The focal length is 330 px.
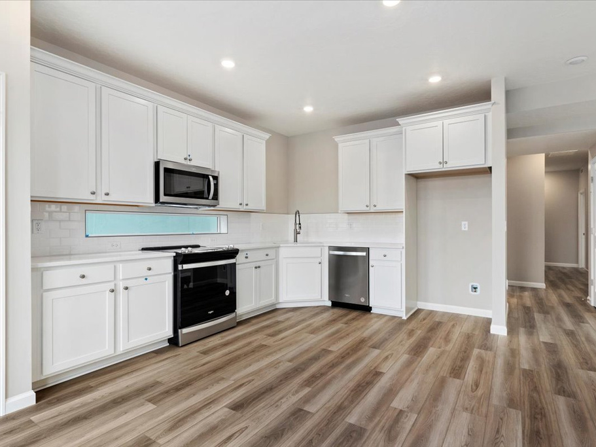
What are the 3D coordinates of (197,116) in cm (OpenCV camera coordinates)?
(-112, -120, 379)

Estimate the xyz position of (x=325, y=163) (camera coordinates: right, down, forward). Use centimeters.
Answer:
(45, -97, 535)

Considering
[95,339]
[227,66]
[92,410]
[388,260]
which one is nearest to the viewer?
[92,410]

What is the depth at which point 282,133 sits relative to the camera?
18.3 ft

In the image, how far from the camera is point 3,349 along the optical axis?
6.98ft

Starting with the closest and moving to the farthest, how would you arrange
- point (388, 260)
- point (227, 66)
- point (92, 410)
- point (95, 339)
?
point (92, 410)
point (95, 339)
point (227, 66)
point (388, 260)

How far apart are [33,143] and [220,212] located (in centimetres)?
222

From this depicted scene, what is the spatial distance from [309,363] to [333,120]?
3.48 m

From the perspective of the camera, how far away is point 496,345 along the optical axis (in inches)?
126

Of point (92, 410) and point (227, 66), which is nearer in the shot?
point (92, 410)

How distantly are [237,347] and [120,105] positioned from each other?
8.17ft

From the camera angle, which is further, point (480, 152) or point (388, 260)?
point (388, 260)

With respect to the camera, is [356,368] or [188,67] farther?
[188,67]

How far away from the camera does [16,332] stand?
220cm

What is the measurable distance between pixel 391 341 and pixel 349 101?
9.48 feet

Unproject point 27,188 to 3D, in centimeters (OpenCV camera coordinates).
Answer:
(-178, -23, 227)

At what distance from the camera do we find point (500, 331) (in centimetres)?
350

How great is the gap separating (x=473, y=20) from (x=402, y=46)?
1.88ft

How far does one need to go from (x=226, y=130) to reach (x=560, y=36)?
11.2 ft

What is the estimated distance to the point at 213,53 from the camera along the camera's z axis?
307 centimetres

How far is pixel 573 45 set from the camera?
281 cm

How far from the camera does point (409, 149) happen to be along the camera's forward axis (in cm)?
412

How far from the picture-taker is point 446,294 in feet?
14.6
